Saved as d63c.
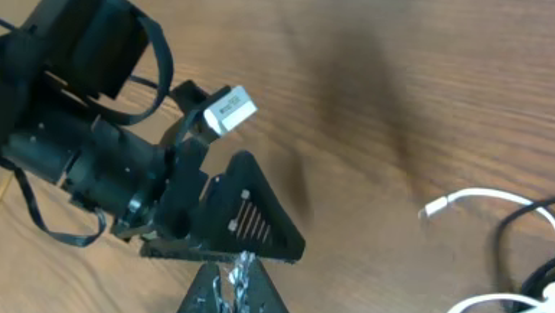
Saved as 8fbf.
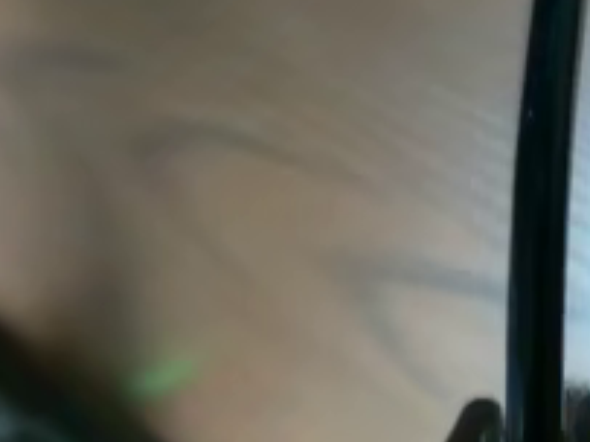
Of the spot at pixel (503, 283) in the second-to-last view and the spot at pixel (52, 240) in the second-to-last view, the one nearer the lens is the spot at pixel (503, 283) in the second-to-last view.
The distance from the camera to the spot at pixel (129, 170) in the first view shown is twenty-eight centimetres.
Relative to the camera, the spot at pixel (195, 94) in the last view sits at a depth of thirty-six centimetres.
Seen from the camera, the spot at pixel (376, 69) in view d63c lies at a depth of forty-eight centimetres.
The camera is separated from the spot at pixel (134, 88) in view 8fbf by thirty-nine centimetres.
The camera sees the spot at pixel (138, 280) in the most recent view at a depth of forty-four centimetres.
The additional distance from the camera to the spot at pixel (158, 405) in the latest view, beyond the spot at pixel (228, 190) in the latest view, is ten centimetres.
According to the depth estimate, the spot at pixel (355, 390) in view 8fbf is thirty-seven centimetres from the camera.
